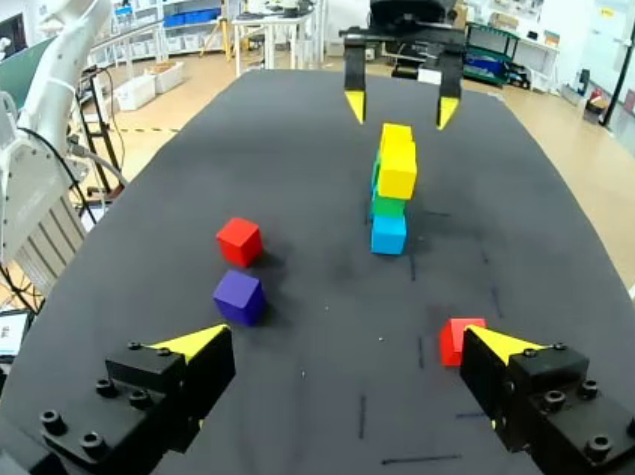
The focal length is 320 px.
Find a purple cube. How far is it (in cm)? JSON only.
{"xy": [240, 298], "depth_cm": 22.6}
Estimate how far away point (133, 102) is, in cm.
221.9
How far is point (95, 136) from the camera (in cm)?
113.4
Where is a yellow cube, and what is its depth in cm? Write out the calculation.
Pixel: (398, 169)
Opposite edges: (379, 167), (416, 172)
Apparent size = √((416 - 379)² + (172 - 167)²) = 37 px
Real size ≈ 3.3 cm
Distance from the camera = focal length · real size / apparent size = 320 · 3.3 / 37 = 28.5 cm
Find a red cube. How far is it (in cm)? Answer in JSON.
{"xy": [240, 238], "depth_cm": 27.3}
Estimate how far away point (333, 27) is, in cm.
373.0
